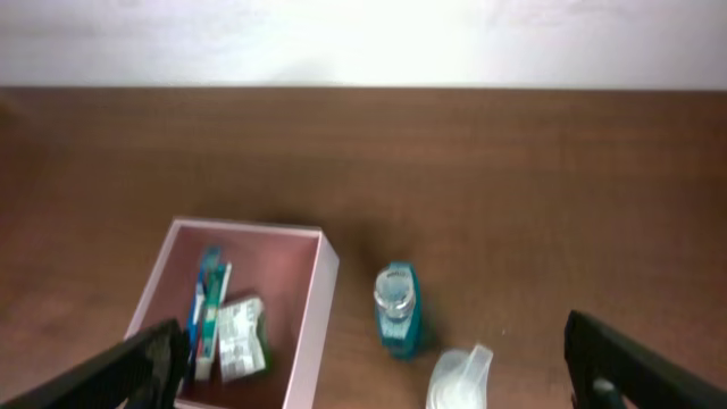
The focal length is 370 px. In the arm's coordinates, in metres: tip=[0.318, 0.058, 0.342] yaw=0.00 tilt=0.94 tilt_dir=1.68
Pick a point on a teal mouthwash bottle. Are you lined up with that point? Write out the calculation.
Teal mouthwash bottle: pixel (398, 297)
Where the gripper would land if lowered straight down: (409, 391)
Gap right in the picture ≈ 0.000 m
Gap up in the picture ≈ 0.059 m
Picture right, in the arm's axes = (cos(yaw), sin(yaw)) = (cos(0.00), sin(0.00)) = (1.000, 0.000)
Picture up, in the arm's axes = (-sin(yaw), cos(yaw)) = (0.000, 1.000)
Move = gap right × picture right + gap up × picture up = 0.000 × (1.000, 0.000) + 0.059 × (0.000, 1.000) = (0.000, 0.059) m
New position = tip + move = (0.318, 0.058) + (0.000, 0.059) = (0.318, 0.117) m
Length of the move = √(0.000² + 0.059²) = 0.059 m
Lined up (within 0.02 m)? 0.059 ≥ 0.02, so no
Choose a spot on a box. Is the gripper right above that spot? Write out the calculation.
Box: pixel (284, 259)
Where the gripper would land if lowered straight down: (409, 391)
Gap right in the picture ≈ -0.161 m
Gap up in the picture ≈ 0.160 m
Picture right, in the arm's axes = (cos(yaw), sin(yaw)) = (cos(0.00), sin(0.00)) = (1.000, 0.000)
Picture up, in the arm's axes = (-sin(yaw), cos(yaw)) = (0.000, 1.000)
Move = gap right × picture right + gap up × picture up = -0.161 × (1.000, 0.000) + 0.160 × (0.000, 1.000) = (-0.161, 0.160) m
New position = tip + move = (0.318, 0.058) + (-0.161, 0.160) = (0.157, 0.218) m
Length of the move = √((-0.161)² + 0.160²) = 0.227 m
Lined up (within 0.02 m)? 0.227 ≥ 0.02, so no
